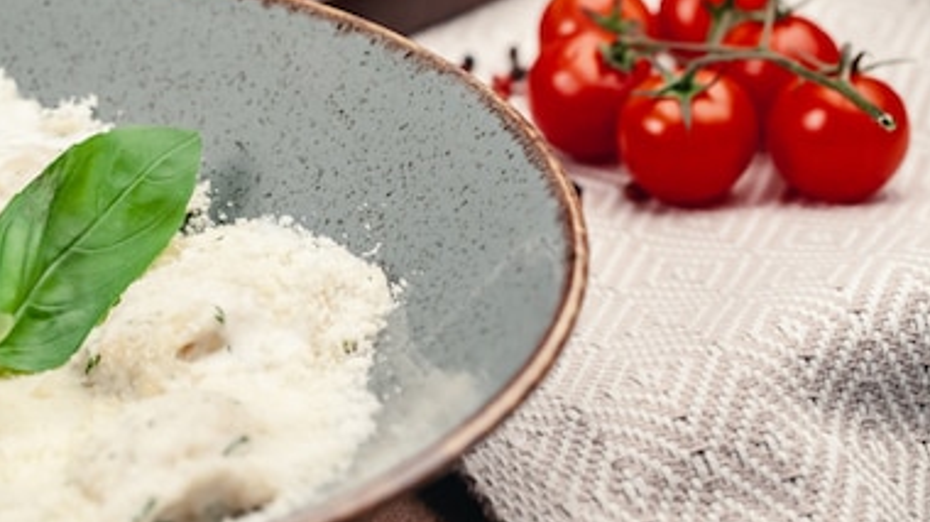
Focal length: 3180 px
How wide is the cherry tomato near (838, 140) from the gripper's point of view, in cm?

about 2.9 centimetres

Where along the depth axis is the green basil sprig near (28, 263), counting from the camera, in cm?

about 54.4 centimetres

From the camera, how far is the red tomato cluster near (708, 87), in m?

about 0.655 metres

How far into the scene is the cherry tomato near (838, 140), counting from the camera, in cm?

about 64.8 centimetres

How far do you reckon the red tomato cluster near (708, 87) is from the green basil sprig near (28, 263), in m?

about 0.177 metres

